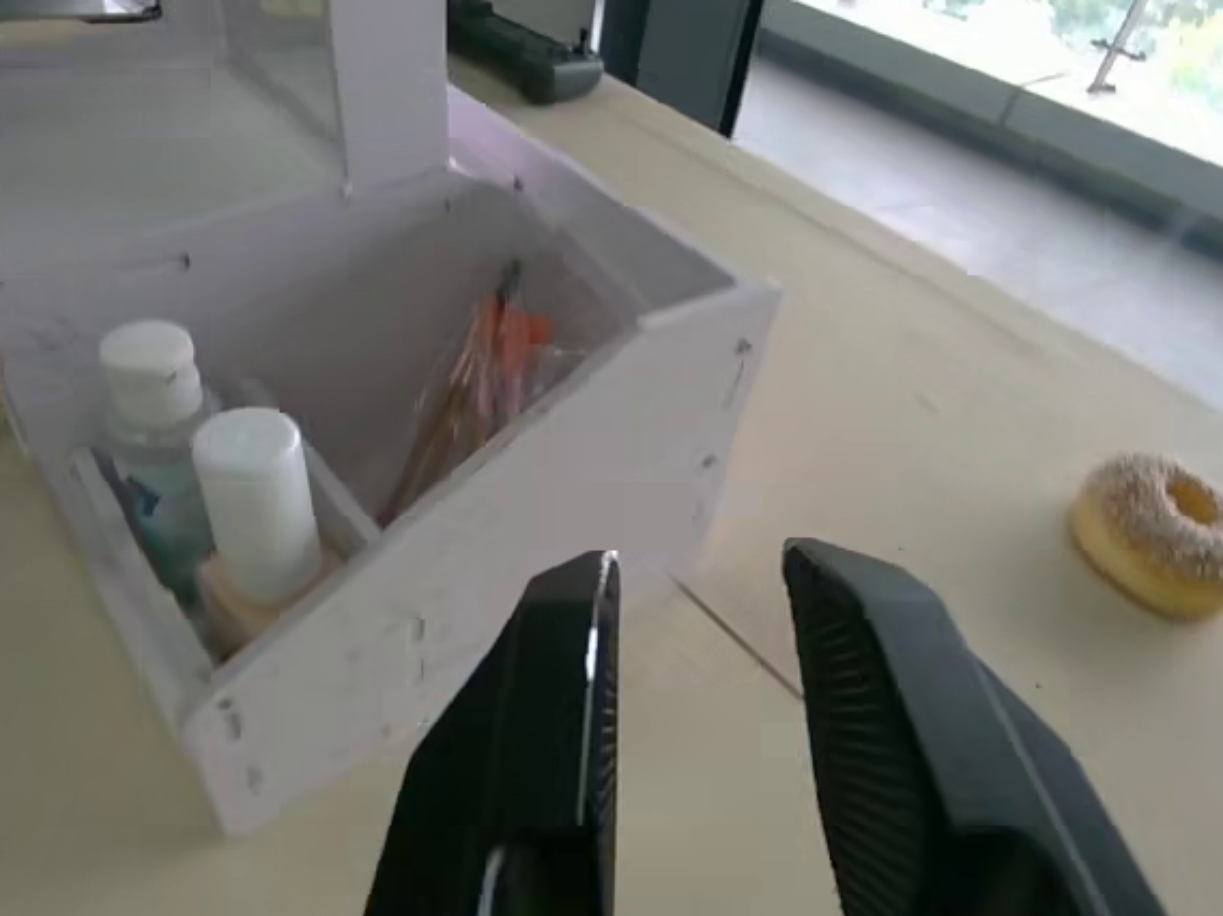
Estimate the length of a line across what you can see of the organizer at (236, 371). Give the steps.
True size ~ 20.0 cm
Edges: (41, 472), (598, 186)
Apparent size = sqrt((598 - 41)**2 + (472 - 186)**2) = 626 px
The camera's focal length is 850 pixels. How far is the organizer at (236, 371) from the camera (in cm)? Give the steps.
Depth = focal length * true size / apparent size = 850 * 20.0 / 626 = 27.2 cm
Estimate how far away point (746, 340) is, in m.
0.266
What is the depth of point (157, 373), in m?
0.220
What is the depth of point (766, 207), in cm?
63.4
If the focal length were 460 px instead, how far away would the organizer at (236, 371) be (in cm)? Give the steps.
Depth = focal length * true size / apparent size = 460 * 20.0 / 626 = 14.7 cm
